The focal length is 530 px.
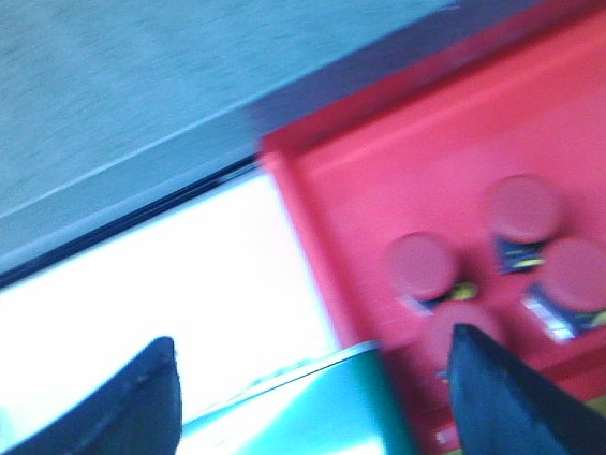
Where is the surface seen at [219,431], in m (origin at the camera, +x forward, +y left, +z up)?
(0.289, 0.045, -0.111)

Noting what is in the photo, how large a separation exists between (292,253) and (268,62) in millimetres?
136

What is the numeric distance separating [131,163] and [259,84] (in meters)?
0.10

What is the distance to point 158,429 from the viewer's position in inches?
3.83

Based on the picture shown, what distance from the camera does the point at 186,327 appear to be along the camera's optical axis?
39.7 centimetres

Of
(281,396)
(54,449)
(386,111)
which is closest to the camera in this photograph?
(54,449)

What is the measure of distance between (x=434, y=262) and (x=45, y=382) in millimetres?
319

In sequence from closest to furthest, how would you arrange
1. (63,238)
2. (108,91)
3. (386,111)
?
(108,91), (386,111), (63,238)

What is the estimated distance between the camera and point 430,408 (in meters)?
0.33

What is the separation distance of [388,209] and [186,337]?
17.6 centimetres

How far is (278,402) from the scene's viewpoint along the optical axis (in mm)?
285

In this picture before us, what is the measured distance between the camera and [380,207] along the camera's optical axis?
14.92 inches

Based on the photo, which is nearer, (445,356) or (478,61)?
(445,356)

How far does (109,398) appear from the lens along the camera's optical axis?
3.41 inches

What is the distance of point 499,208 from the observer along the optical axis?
0.28 metres

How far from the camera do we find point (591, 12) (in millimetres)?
373

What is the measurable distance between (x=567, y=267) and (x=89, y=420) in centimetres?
24.0

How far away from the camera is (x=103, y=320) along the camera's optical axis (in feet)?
1.37

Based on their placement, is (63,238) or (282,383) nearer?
(282,383)

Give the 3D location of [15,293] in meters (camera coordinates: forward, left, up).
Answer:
(0.452, 0.242, -0.056)

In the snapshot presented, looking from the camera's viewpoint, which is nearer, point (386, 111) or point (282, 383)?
point (282, 383)

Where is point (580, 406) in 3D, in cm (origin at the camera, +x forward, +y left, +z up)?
(7.9, -4.2, -2.7)

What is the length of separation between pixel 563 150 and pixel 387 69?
13.0cm
